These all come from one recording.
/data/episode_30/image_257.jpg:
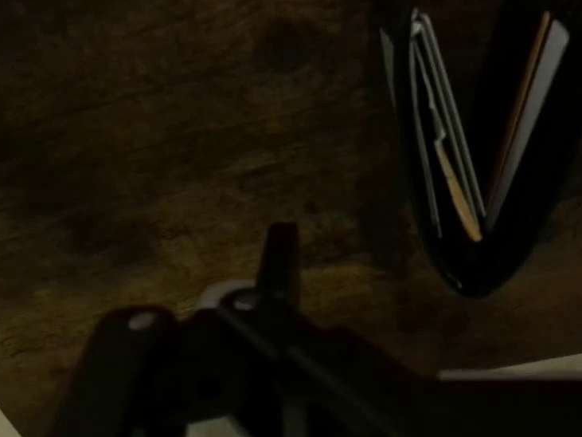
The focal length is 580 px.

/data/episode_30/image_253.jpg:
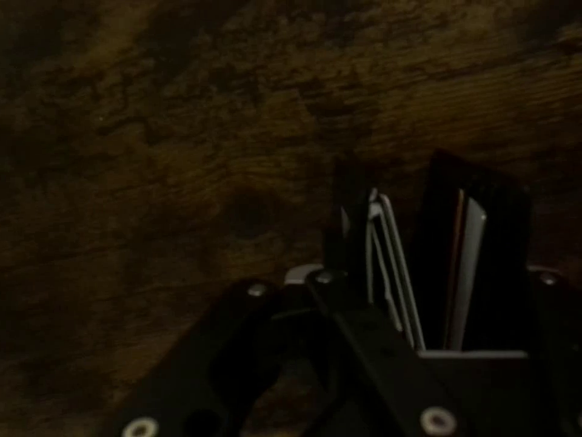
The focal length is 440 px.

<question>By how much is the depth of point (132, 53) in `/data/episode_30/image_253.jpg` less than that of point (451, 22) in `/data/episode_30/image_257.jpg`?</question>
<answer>0.04 metres</answer>
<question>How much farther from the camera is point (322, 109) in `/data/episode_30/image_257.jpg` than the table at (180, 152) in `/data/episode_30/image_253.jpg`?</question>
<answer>0.07 metres</answer>
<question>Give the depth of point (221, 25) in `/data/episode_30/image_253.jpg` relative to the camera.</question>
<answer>0.20 metres</answer>
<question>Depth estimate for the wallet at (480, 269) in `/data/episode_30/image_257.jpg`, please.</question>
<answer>0.22 metres</answer>
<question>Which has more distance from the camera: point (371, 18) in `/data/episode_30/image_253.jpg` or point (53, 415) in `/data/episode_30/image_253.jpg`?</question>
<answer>Point (53, 415) in `/data/episode_30/image_253.jpg`</answer>
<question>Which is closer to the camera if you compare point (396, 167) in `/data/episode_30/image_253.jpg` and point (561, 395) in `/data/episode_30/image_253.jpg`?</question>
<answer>Point (561, 395) in `/data/episode_30/image_253.jpg`</answer>
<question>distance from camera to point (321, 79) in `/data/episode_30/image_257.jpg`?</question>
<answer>0.28 metres</answer>
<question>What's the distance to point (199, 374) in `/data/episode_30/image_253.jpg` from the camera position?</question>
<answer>0.09 metres</answer>
